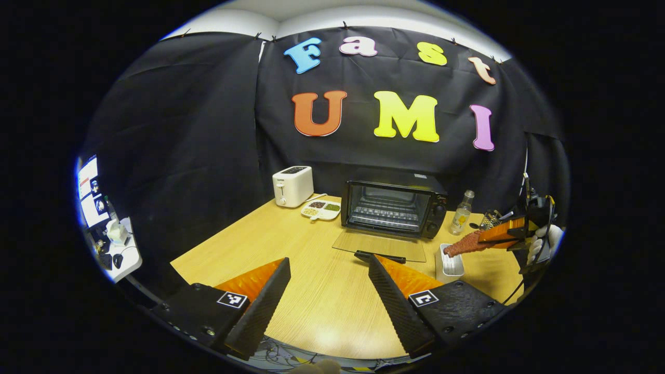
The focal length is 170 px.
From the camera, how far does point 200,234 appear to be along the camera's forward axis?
0.732m

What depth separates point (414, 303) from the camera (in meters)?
0.061

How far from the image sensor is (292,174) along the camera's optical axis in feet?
2.214

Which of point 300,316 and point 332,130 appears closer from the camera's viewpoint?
point 300,316

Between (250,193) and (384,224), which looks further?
(250,193)

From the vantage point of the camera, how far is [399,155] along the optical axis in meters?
0.765

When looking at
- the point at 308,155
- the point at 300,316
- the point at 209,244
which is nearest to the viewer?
the point at 300,316

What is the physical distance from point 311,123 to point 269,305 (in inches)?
35.59

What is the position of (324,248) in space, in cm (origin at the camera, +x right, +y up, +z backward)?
(-2.1, -19.5, -47.7)

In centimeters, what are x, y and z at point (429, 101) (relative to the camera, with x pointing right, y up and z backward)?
(50.9, 53.8, -62.9)

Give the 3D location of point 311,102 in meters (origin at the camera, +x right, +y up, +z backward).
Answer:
(-0.108, 0.564, -0.790)

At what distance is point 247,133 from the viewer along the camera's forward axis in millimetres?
829

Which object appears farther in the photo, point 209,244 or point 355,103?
point 355,103

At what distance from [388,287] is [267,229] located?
541mm

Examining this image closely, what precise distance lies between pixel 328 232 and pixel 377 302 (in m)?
0.320

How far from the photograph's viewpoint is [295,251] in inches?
17.99

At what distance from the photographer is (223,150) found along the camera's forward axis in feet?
2.466

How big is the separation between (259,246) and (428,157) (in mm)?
859

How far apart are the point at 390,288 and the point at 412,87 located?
38.07 inches

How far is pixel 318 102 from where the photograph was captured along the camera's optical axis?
2.580 feet

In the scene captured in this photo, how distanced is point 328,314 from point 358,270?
0.161 metres

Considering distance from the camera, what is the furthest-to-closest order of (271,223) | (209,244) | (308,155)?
(308,155) > (271,223) > (209,244)

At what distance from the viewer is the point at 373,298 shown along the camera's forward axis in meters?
0.296
